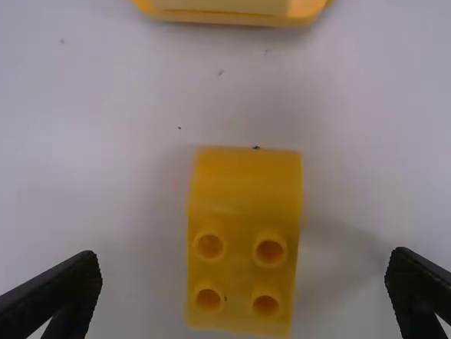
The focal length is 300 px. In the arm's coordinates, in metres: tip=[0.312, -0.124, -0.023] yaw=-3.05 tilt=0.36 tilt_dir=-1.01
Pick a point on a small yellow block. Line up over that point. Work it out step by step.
Small yellow block: at (245, 224)
Where the gripper would land: (244, 266)
Error right in the picture ≈ 0.003 m
Error up in the picture ≈ 0.019 m
Picture right, in the arm's axes = (cos(yaw), sin(yaw)) = (cos(-3.05), sin(-3.05)) = (-0.996, -0.091)
Picture up, in the arm's axes = (-sin(yaw), cos(yaw)) = (0.091, -0.996)
Move = error right · picture right + error up · picture up = 0.003 · (-0.996, -0.091) + 0.019 · (0.091, -0.996) = (-0.001, -0.019) m
Goal = tip + move = (0.312, -0.124) + (-0.001, -0.019) = (0.311, -0.143) m
Distance to move = √((-0.001)² + (-0.019)²) = 0.019 m
Lined up to begin with (within 0.02 m)? 0.019 < 0.02, so yes
